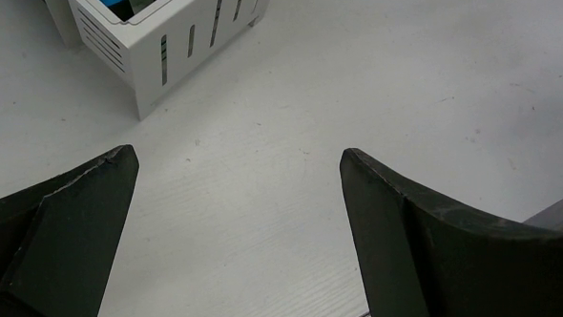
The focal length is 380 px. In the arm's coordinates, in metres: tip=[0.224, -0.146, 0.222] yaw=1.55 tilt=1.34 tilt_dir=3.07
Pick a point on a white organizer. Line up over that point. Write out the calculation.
White organizer: pixel (202, 3)
Where the gripper would land: (193, 232)
Offset right in the picture ≈ -0.014 m (measured in the arm's xy plane; from this camera angle, the point appears right of the landing spot)
Offset up in the picture ≈ 0.151 m
Picture right, in the arm's axes = (cos(yaw), sin(yaw)) = (cos(1.55), sin(1.55)) = (0.021, 1.000)
Picture up, in the arm's axes = (-sin(yaw), cos(yaw)) = (-1.000, 0.021)
Move = offset right × picture right + offset up × picture up = -0.014 × (0.021, 1.000) + 0.151 × (-1.000, 0.021) = (-0.151, -0.011) m
New position = tip + move = (0.224, -0.146) + (-0.151, -0.011) = (0.073, -0.157) m
Distance to move = √((-0.151)² + (-0.011)²) = 0.151 m
Already lined up (within 0.02 m)? 0.151 ≥ 0.02, so no
